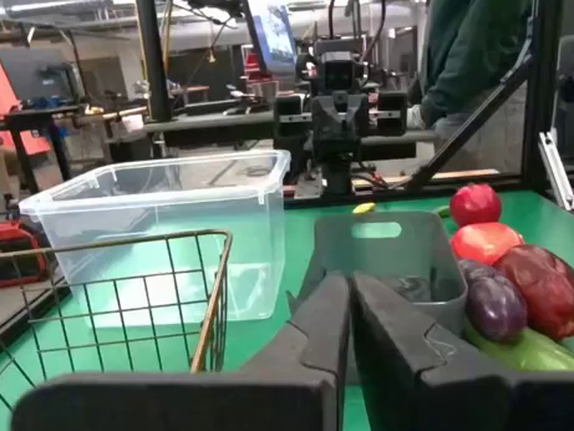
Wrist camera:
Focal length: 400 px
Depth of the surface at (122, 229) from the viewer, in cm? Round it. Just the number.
39
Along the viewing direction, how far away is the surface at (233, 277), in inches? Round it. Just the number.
16
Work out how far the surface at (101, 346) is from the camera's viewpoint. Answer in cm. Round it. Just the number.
42
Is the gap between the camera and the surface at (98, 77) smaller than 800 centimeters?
Yes.
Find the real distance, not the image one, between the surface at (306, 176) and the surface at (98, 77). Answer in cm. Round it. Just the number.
482
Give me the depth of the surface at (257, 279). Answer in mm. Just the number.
411
